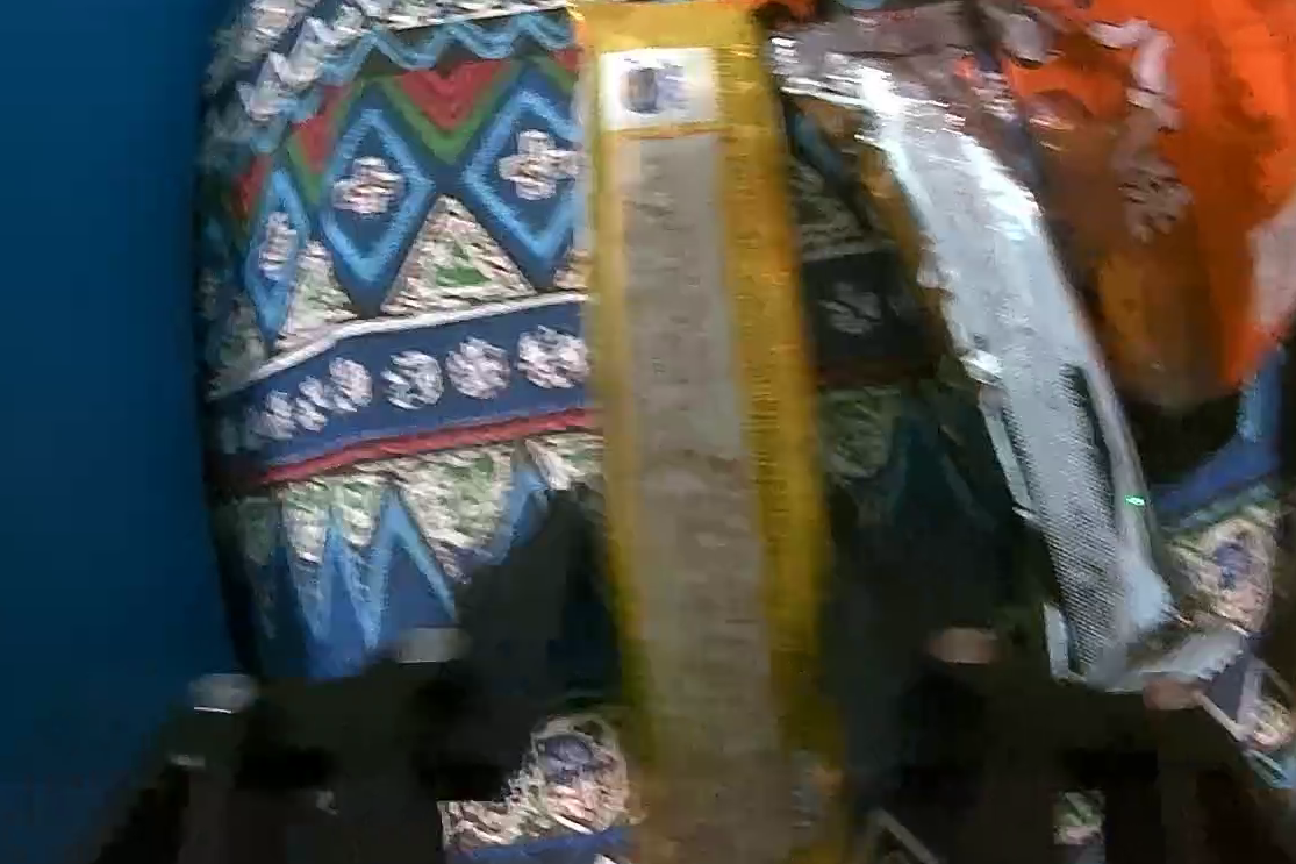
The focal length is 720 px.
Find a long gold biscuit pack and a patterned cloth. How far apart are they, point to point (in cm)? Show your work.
Long gold biscuit pack: pixel (696, 425), depth ~ 10.3 cm
Patterned cloth: pixel (419, 238), depth ~ 13.9 cm
Gap in the image plane ~ 6.5 cm
Depth gap = 13.9 - 10.3 = 3.6 cm
Total distance = sqrt(gap in the image plane**2 + depth gap**2) = sqrt(6.5**2 + 3.6**2) = 7.4 cm
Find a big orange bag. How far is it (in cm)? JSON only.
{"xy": [1139, 6], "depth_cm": 8.5}
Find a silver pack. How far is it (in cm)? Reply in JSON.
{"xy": [1023, 356], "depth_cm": 11.0}
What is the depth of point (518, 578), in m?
0.09
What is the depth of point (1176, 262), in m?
0.10
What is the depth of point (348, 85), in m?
0.15
